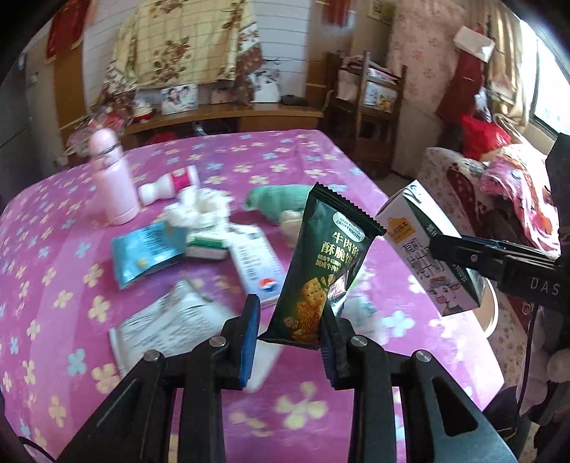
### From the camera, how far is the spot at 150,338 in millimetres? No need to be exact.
approximately 166 mm

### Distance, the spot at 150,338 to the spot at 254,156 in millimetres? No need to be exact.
approximately 474 mm

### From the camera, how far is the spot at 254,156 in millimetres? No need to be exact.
approximately 518 mm

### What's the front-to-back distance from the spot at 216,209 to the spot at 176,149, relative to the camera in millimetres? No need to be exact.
approximately 287 mm

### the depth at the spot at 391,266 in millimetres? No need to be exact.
approximately 291 mm

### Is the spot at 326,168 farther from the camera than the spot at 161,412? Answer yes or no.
yes

